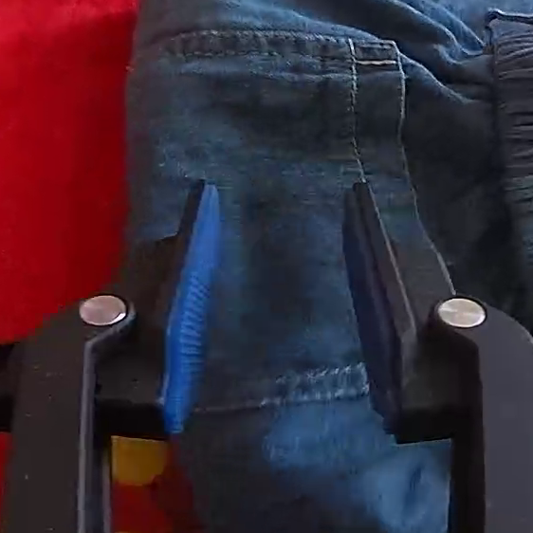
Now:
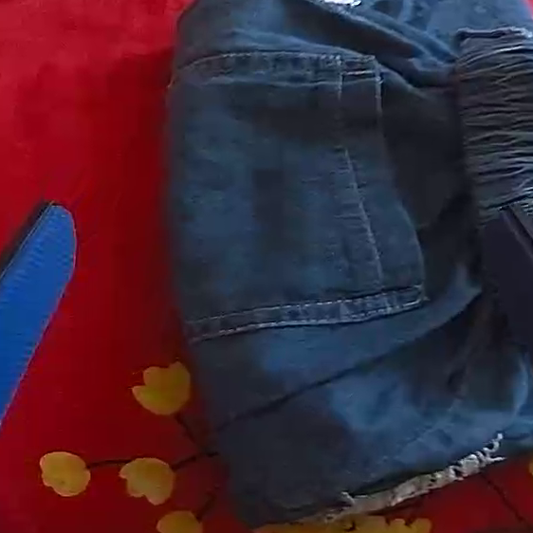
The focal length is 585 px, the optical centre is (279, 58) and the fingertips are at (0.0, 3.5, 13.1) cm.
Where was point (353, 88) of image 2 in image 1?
[370, 84]
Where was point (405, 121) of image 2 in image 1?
[433, 130]
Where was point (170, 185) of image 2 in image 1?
[130, 209]
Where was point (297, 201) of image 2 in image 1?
[300, 234]
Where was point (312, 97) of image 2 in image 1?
[318, 94]
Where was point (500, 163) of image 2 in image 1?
out of view
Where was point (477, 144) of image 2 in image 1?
[521, 162]
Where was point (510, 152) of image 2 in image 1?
out of view
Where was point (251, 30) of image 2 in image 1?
[240, 1]
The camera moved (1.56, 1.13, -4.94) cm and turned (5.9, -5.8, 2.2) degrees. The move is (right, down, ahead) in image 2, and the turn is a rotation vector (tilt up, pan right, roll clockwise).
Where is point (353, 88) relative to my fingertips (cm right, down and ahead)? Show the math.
Match in image 1: (370, 84)
Lens distortion: small
With the camera's turn undone = (370, 84) rotated by (-5.9, 5.8, -2.2) degrees = (435, 141)
Shift in x = 435 - 353 = 82 px
Pixels from centre = 435 - 279 = 156 px
Depth = (focal length * move right - pixels from centre * move ahead) / shift = (585 * 1.56 - 156 * (-4.94)) / 82 = (912.6 - (-770.64)) / 82 = 1683.24 / 82 = 20.5 cm
Right of the camera = (x - centre x) * depth / focal length = (353 - 279) * 20.5 / 585 = 2.6 cm
Down from the camera = (y - centre y) * depth / focal length = (88 - 58) * 20.5 / 585 = 1.1 cm
Offset = (right, down, depth) - fingertips = (2.6, 1.1, 20.5) - (0.0, 3.5, 13.1) = (2.6, -2.4, 7.4) cm
Is that point where the fingertips would close? no
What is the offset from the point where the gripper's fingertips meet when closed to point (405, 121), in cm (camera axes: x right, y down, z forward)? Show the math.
Match in image 1: (433, 130)
Lens distortion: small
With the camera's turn undone = (433, 130) rotated by (-5.9, 5.8, -2.2) degrees = (506, 188)
Shift in x = 506 - 405 = 101 px
Pixels from centre = 506 - 279 = 227 px
Depth = (focal length * move right - pixels from centre * move ahead) / shift = (585 * 1.56 - 227 * (-4.94)) / 101 = (912.6 - (-1121.38)) / 101 = 2033.98 / 101 = 20.1 cm
Right of the camera = (x - centre x) * depth / focal length = (405 - 279) * 20.1 / 585 = 4.3 cm
Down from the camera = (y - centre y) * depth / focal length = (121 - 58) * 20.1 / 585 = 2.2 cm
Offset = (right, down, depth) - fingertips = (4.3, 2.2, 20.1) - (0.0, 3.5, 13.1) = (4.3, -1.3, 7.0) cm
Is that point where the fingertips would close? no
